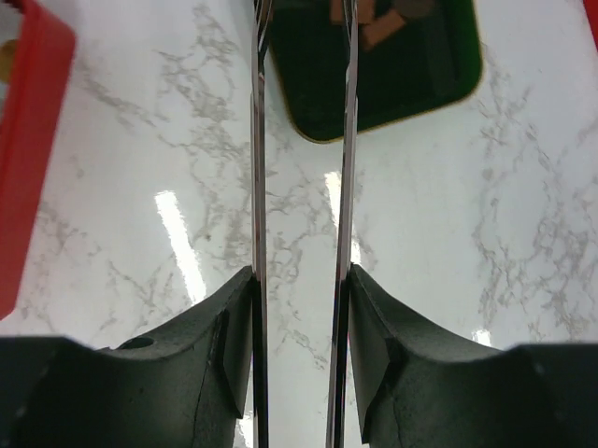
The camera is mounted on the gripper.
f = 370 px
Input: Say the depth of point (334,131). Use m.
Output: 0.32 meters
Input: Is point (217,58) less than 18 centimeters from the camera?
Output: nope
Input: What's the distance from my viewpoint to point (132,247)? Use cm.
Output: 32 centimeters
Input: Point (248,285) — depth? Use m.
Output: 0.12 meters
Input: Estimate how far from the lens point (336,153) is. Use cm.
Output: 33 centimeters
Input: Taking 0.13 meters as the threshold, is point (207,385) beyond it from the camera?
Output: nope
